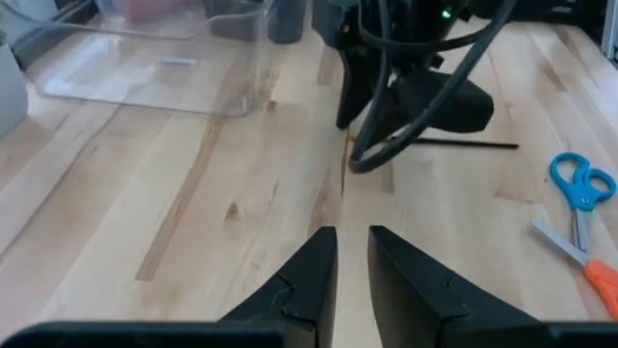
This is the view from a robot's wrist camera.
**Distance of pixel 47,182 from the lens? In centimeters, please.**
Approx. 30.9 cm

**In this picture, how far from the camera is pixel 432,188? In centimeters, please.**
Approx. 32.8 cm

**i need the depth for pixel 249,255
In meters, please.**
Approx. 0.271 m

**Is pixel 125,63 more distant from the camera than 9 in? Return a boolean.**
True

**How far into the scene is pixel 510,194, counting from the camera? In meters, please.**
Approx. 0.329 m

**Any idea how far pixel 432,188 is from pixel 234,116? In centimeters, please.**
Approx. 20.2 cm

